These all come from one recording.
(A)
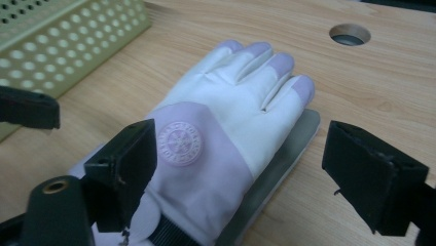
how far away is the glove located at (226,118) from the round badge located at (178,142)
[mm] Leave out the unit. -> 38
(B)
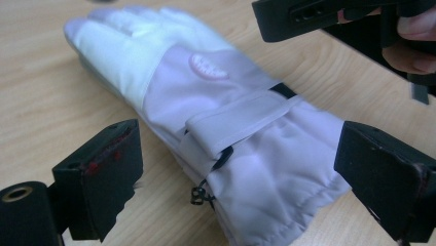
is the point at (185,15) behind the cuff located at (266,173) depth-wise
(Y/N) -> Y
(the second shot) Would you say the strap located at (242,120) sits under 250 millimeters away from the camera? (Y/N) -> Y
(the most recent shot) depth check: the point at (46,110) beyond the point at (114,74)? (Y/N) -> Y
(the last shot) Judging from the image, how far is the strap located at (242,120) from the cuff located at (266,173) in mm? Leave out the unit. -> 34
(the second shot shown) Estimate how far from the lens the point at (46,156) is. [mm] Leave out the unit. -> 173
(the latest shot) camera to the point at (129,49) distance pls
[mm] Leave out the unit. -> 161
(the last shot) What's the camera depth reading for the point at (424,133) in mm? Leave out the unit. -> 264
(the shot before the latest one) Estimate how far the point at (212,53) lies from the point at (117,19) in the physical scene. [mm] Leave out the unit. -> 191
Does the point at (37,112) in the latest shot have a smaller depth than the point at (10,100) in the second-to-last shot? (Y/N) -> N
